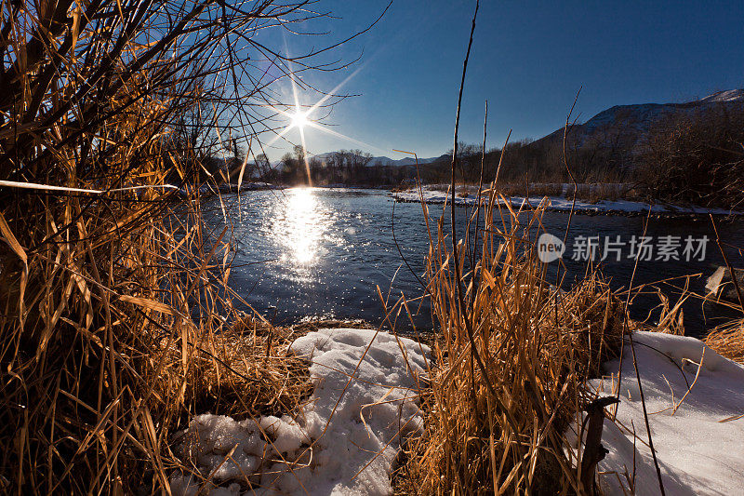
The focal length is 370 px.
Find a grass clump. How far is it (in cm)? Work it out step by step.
Pixel: (508, 366)
Opposite edges: (488, 491), (533, 212)
Size in pixels = √((533 − 488)² + (491 − 212)²) = 283 px
True size ≈ 75.0 cm
Depth = focal length × true size ÷ size in pixels = 370 × 75.0 ÷ 283 = 98.1 cm
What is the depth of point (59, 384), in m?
0.88
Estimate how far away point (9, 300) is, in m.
0.81
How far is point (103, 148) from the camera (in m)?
0.96
